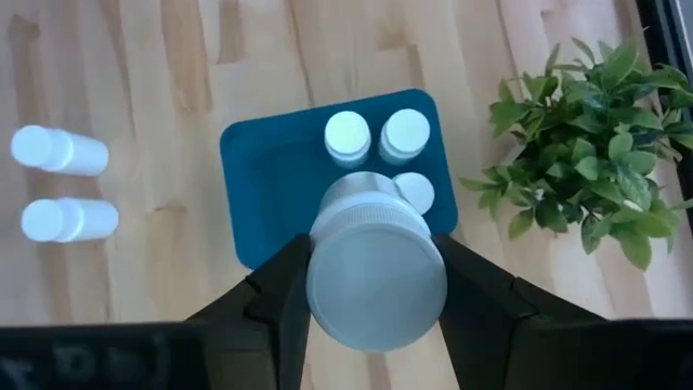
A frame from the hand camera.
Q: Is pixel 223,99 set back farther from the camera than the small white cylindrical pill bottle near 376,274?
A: Yes.
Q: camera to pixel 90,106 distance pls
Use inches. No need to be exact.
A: Estimated at 15 in.
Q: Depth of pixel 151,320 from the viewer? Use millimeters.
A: Pixel 151,320 sits about 362 mm away.
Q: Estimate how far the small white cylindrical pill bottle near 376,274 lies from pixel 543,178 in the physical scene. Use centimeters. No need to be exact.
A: approx 22 cm
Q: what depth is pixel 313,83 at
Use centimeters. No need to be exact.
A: About 37 cm.
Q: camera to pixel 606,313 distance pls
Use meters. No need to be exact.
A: Estimated at 0.35 m.
